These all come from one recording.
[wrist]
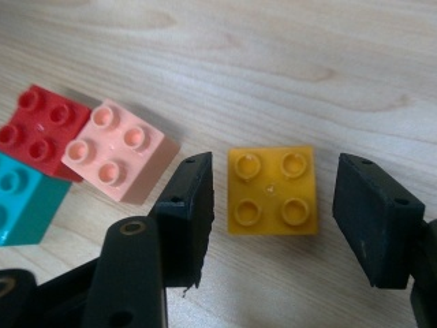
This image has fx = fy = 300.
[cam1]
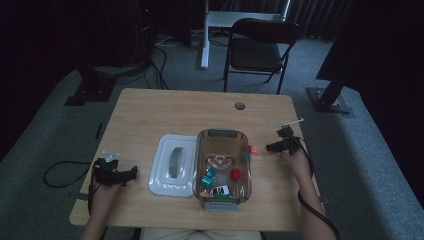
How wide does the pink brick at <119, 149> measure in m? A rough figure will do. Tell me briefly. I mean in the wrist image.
0.04 m wide.

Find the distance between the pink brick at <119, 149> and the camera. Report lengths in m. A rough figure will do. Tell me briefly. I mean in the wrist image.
Looks like 0.12 m.

